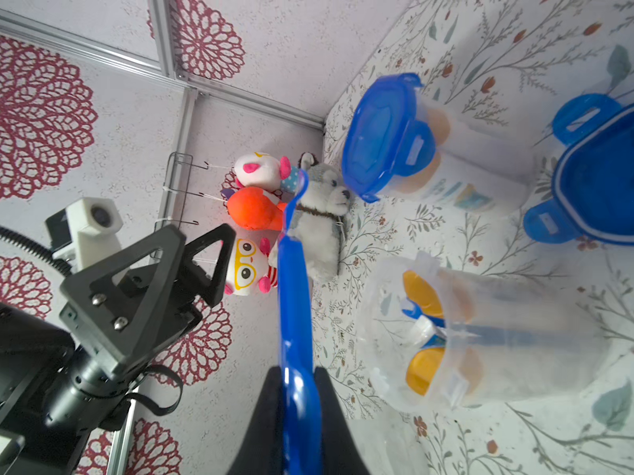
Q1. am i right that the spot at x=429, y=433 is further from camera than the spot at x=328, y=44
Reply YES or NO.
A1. NO

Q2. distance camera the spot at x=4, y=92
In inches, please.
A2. Approximately 20.7 inches

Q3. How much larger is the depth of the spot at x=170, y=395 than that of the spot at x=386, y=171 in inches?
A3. Approximately 16.2 inches

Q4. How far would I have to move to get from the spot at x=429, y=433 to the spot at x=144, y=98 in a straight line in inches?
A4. Approximately 33.1 inches

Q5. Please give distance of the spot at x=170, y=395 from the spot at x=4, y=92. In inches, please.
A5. Approximately 28.7 inches

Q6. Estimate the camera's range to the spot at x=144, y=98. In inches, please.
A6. Approximately 25.1 inches

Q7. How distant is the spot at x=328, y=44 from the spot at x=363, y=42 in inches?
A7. Approximately 2.9 inches

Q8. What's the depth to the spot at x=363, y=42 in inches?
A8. Approximately 22.2 inches

